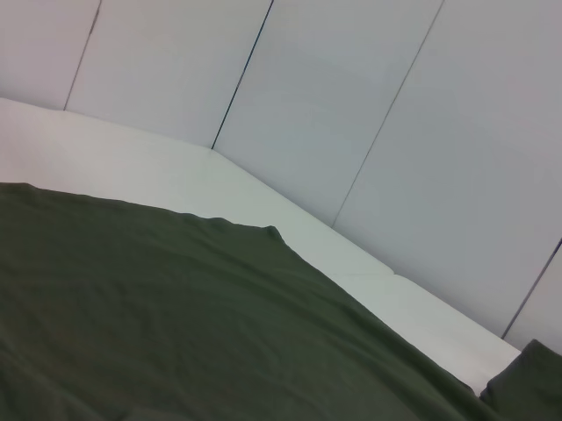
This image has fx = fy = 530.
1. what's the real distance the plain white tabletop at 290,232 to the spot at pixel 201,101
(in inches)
17.8 inches.
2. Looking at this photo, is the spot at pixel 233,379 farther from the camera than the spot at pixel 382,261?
No.
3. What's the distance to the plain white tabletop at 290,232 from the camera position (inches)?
35.5 inches.
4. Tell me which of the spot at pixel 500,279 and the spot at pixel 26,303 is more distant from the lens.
The spot at pixel 500,279.
